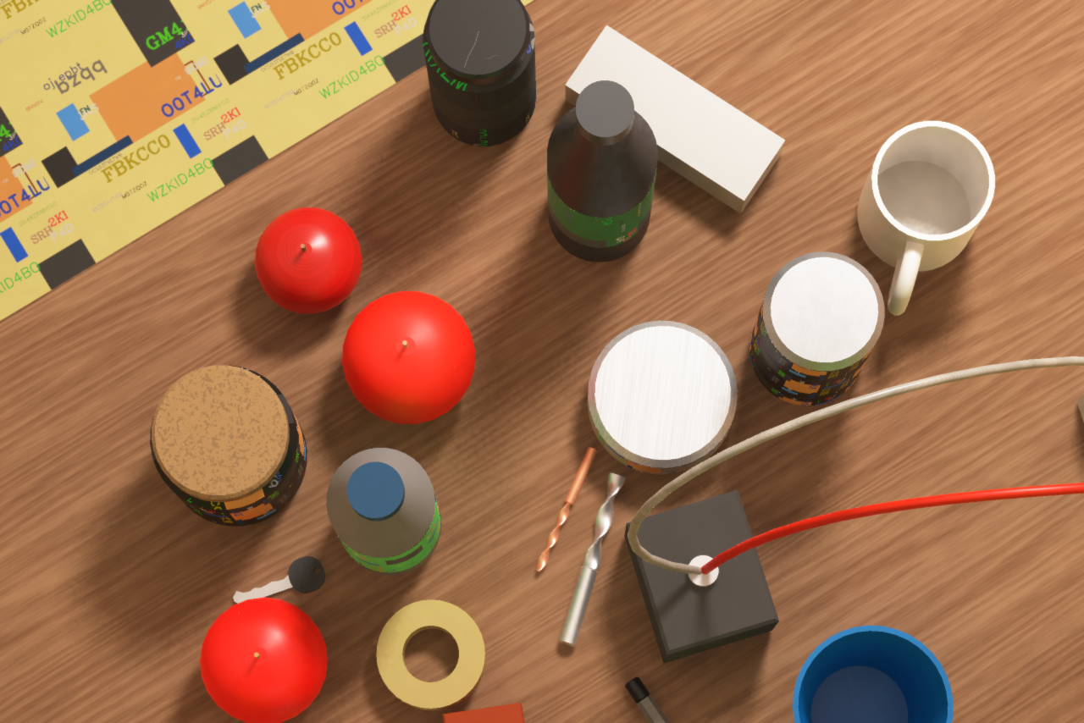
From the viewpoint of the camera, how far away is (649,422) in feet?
5.56

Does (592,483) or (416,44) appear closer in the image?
(592,483)

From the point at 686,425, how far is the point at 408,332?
0.17 meters

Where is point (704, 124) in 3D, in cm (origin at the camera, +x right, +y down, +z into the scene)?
(9.4, -13.7, 172.7)

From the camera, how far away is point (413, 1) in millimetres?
2726

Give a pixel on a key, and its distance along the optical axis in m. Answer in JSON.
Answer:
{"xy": [294, 579], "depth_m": 1.712}

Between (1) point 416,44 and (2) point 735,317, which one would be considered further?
(1) point 416,44

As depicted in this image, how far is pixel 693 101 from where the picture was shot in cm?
173.0

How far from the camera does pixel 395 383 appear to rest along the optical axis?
1.67m

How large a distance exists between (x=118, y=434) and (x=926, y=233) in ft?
1.59

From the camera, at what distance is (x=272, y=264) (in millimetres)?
1696

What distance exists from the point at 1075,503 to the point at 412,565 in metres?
0.38

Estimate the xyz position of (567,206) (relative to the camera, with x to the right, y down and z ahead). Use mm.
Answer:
(14, -85, 1635)

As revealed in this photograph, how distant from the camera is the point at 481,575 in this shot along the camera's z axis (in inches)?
67.50

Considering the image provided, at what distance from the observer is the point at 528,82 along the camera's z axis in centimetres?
167.8

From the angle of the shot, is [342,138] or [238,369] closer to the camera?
[238,369]

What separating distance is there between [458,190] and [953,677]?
40.2 centimetres

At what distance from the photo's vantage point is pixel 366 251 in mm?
1749
